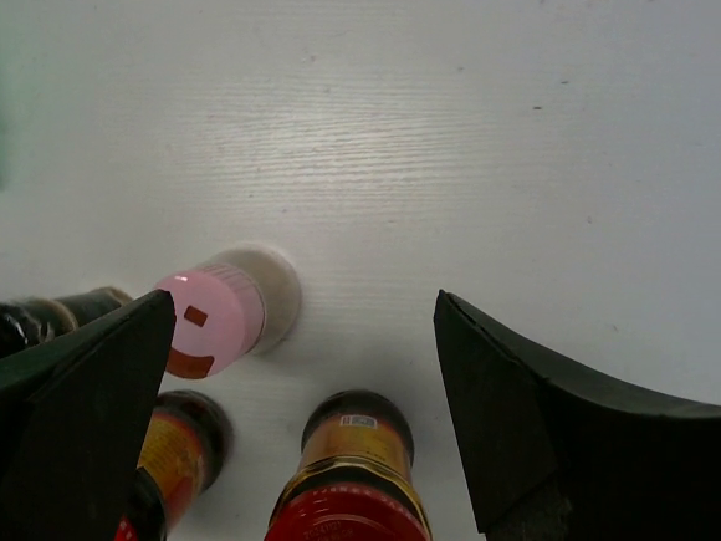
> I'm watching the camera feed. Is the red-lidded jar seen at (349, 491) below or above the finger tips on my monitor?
below
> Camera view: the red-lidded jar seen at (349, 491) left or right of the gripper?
right
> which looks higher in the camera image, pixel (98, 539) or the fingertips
the fingertips
